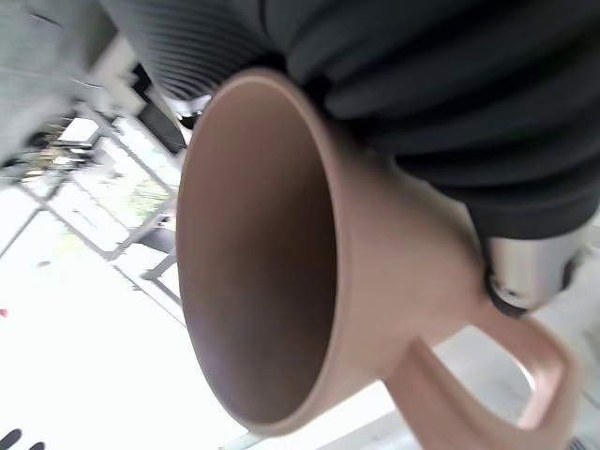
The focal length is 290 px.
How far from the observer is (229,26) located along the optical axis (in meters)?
0.061

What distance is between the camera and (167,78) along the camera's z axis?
81mm

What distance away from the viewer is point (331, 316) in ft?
0.420

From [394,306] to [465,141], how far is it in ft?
0.123

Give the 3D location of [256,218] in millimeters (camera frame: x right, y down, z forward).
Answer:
(-21, -11, 125)

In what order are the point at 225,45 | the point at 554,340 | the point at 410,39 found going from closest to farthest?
the point at 410,39 < the point at 225,45 < the point at 554,340

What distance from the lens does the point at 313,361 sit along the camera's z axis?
109 millimetres

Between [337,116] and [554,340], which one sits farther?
[554,340]

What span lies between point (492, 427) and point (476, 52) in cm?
8.1

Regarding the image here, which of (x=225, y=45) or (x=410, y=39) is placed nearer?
(x=410, y=39)

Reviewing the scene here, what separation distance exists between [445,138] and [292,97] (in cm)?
3.3

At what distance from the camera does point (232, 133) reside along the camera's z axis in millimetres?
96

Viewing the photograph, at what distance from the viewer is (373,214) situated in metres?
0.061

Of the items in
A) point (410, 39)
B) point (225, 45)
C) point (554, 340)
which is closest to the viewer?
point (410, 39)

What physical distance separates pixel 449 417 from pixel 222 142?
103 mm

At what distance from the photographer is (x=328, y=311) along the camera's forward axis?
129 millimetres

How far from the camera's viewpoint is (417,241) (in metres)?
0.069

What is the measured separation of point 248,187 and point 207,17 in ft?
0.202

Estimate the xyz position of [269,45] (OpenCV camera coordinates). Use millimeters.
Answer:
(-8, -44, 64)

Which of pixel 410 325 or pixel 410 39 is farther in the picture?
pixel 410 325

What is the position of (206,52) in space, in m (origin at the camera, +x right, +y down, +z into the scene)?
(-0.023, -0.045, 0.069)

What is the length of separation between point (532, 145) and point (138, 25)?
0.083m

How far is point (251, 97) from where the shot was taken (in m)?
0.079
